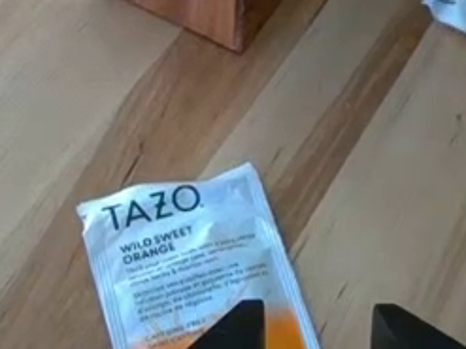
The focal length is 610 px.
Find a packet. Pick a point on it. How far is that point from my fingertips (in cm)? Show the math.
Where the fingertips would meet: at (331, 335), depth ≈ 11.0 cm
Packet: at (183, 242), depth ≈ 21.7 cm
Forward = object depth − fingertip depth = 21.7 − 11.0 = 10.7 cm
Right of the fingertips ≈ -4.2 cm
Down from the fingertips ≈ -1.4 cm
Straight-line distance = √(forward² + right² + down²) = √(10.7² + (-4.2)² + (-1.4)²) = 11.6 cm
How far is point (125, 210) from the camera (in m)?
0.222
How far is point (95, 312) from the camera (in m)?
0.209
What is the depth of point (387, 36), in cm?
26.7
